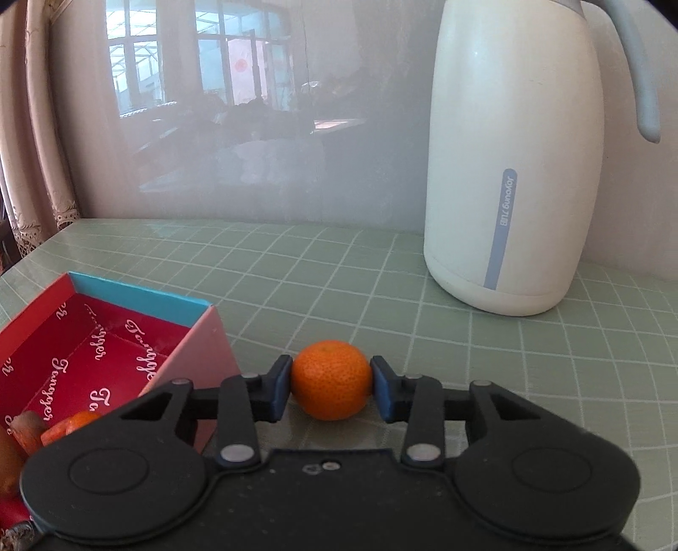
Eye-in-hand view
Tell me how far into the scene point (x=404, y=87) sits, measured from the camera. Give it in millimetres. It's about 260 millimetres away.
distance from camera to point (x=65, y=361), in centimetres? 19 centimetres.
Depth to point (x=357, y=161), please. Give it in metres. Estimated at 0.32 metres.
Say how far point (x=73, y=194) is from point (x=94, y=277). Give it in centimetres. Around 59 centimetres.
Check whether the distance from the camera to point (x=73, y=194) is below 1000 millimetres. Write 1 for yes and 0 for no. 1
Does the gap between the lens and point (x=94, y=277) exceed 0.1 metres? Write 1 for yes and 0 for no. 1
